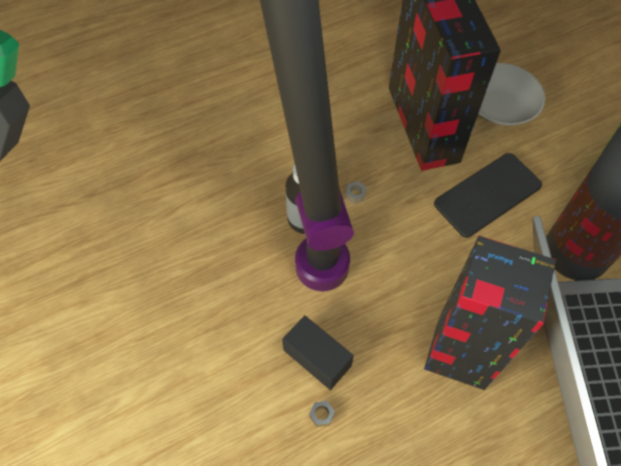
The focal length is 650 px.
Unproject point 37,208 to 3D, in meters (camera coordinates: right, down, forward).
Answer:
(-0.369, -0.033, 0.889)

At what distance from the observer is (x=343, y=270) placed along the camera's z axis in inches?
31.81

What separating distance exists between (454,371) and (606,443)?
0.187m

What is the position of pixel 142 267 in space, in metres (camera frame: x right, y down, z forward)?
(-0.218, 0.045, 0.847)

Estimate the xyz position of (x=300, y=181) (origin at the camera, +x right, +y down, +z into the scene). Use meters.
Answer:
(-0.010, -0.051, 0.642)

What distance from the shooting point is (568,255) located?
0.806 meters

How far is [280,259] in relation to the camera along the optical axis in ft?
2.797

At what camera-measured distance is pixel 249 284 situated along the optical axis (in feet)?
2.739

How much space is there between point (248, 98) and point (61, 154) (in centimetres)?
28.0

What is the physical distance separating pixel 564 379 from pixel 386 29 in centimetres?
62.4

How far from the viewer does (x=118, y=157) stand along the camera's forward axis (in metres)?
0.929

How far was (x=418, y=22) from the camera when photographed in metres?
0.802

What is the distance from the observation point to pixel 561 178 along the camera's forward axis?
0.915 metres

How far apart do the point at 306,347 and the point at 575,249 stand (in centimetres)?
35.0

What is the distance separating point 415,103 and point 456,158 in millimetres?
101

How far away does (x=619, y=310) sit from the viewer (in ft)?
2.641

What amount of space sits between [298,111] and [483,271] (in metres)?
0.228

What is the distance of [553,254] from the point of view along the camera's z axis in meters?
0.834
